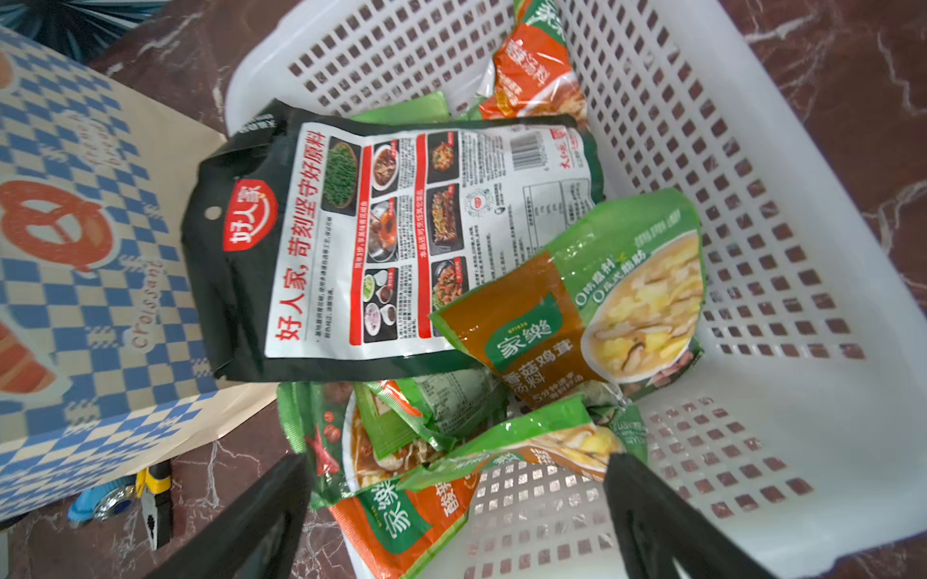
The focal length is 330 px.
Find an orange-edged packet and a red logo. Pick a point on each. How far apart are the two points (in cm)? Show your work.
Orange-edged packet: pixel (397, 525), depth ≈ 18.0 cm
Red logo: pixel (249, 218), depth ≈ 19.8 cm
Difference in the image plane ≈ 18.7 cm
Depth difference = 19.8 − 18.0 = 1.8 cm
Total distance = √(difference in the image plane² + depth difference²) = √(18.7² + 1.8²) = 18.8 cm
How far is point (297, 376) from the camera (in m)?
0.18
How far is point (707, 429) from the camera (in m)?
0.19
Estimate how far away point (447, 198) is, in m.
0.21
